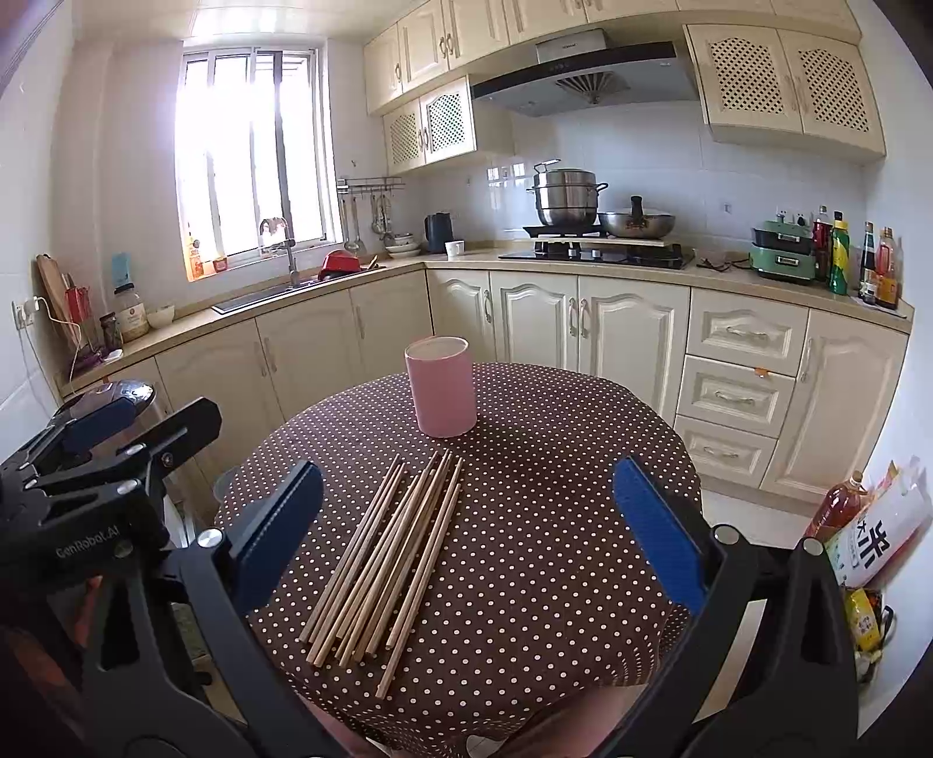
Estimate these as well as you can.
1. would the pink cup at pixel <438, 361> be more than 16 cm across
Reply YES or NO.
NO.
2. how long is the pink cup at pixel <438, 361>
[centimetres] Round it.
around 13 cm
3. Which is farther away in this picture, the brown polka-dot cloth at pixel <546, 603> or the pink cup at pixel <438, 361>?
It's the pink cup.
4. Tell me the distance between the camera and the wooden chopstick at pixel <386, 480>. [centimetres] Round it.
The camera is 38 cm from the wooden chopstick at pixel <386, 480>.
